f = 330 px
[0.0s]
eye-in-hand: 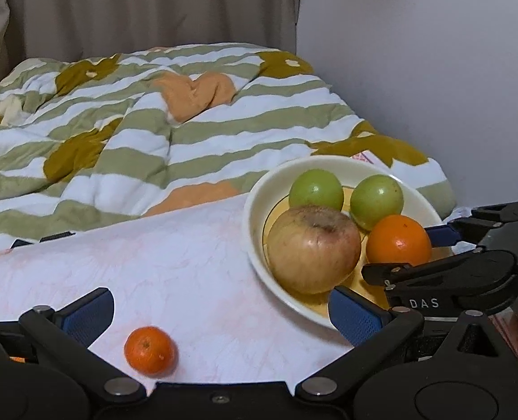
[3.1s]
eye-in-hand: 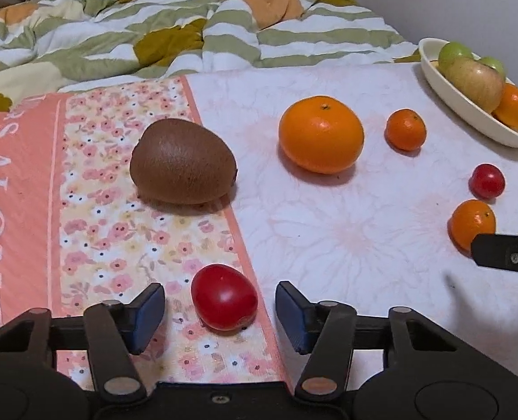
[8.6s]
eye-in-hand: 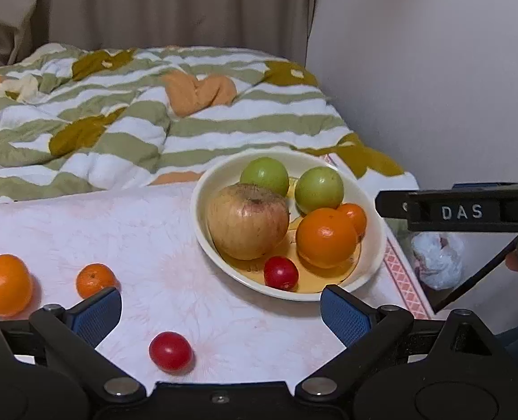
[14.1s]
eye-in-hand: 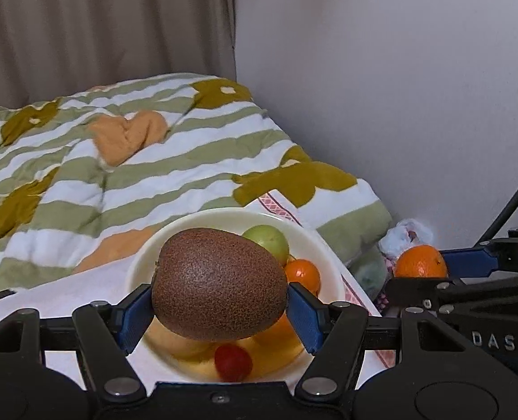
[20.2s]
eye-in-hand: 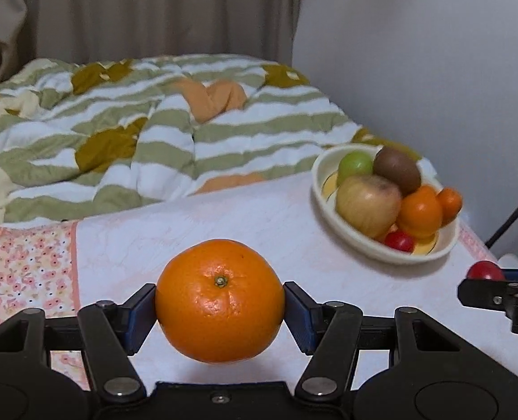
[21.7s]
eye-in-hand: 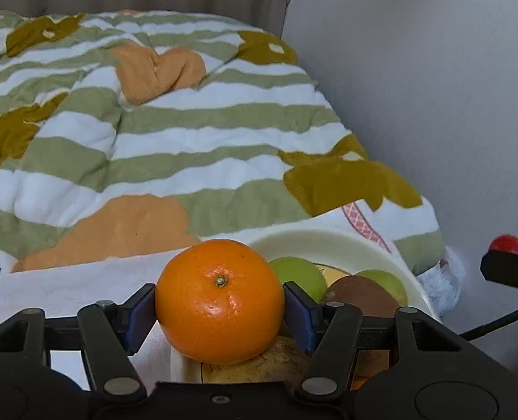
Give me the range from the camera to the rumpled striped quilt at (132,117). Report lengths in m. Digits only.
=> 0.587
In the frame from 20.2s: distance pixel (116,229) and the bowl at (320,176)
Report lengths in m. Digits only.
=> 0.241
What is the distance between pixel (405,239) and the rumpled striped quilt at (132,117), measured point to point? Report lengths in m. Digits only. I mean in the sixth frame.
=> 0.517
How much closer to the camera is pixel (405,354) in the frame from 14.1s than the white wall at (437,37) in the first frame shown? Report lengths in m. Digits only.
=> 0.579
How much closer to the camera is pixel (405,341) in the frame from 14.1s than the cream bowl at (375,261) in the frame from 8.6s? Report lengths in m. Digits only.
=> 0.218
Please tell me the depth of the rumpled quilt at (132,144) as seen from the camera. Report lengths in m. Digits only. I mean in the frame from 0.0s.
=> 0.613
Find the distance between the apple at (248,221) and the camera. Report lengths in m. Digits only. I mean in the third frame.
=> 0.269
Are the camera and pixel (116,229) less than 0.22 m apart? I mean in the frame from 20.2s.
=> no
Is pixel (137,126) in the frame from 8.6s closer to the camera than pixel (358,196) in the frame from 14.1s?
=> no
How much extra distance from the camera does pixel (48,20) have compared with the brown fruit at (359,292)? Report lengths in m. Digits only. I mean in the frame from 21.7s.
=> 0.577
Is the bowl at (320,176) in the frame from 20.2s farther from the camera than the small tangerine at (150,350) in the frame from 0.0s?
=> yes
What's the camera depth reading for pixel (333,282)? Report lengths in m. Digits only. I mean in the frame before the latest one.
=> 0.315
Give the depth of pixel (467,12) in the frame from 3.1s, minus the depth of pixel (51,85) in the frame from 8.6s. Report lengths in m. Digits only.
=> -0.131
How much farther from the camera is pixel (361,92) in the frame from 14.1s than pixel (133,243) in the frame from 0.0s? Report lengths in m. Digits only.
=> 0.486
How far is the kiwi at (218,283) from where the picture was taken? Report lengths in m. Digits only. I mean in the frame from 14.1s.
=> 0.128
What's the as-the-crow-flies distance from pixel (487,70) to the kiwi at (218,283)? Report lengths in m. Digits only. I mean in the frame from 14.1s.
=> 0.624
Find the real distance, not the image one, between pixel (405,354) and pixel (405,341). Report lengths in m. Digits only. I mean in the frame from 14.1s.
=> 0.008
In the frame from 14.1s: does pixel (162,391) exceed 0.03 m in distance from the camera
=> yes
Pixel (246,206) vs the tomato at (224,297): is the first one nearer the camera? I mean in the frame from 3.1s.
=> no
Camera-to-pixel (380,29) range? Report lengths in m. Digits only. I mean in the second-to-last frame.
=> 0.909
